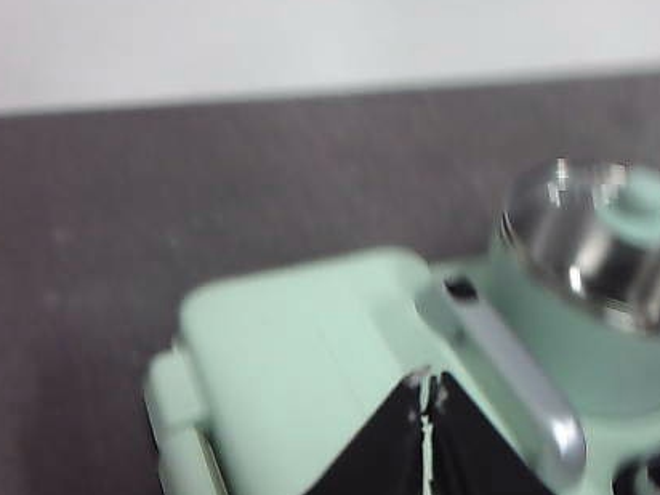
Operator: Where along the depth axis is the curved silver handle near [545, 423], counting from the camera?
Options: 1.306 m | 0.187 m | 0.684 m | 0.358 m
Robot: 0.358 m
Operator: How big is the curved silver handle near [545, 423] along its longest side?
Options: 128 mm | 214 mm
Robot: 128 mm
